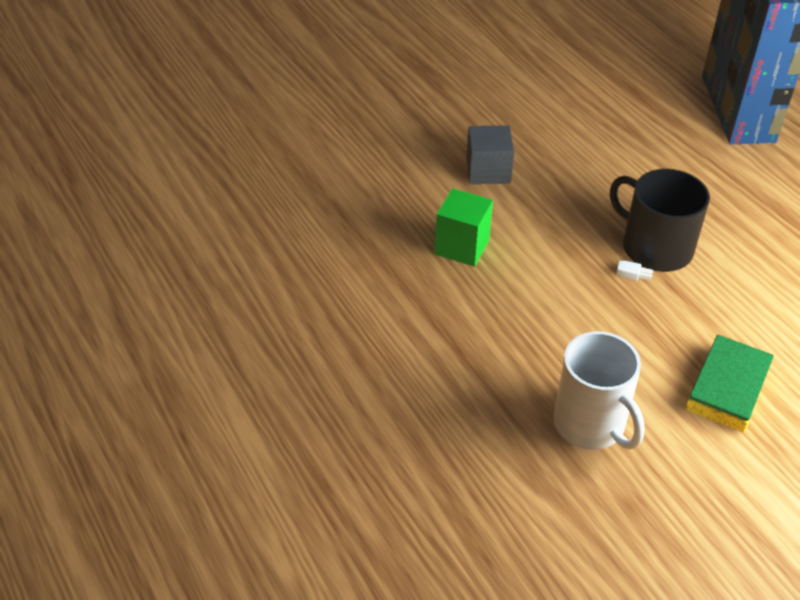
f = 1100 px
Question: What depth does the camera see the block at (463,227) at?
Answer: 1299 mm or so.

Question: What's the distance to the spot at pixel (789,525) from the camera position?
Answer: It's about 1096 mm away.

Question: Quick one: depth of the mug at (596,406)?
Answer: About 1103 mm from the camera.

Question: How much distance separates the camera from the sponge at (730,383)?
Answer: Close to 1185 mm.

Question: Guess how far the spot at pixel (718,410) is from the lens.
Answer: Roughly 1168 mm.

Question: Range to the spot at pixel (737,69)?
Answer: Depth: 1460 mm.

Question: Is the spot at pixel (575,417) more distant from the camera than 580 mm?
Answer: yes

